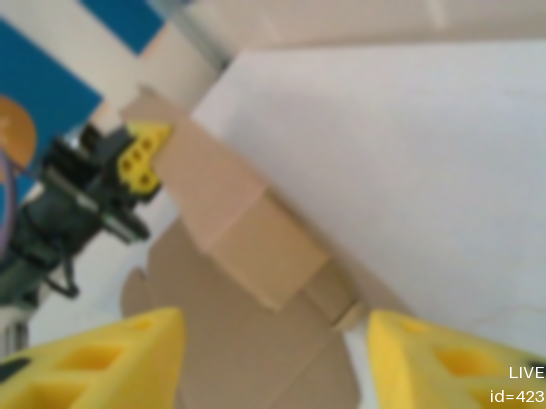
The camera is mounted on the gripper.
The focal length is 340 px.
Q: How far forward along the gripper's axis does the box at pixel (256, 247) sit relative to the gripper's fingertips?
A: 9 cm
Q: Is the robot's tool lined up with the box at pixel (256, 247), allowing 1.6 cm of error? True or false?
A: false
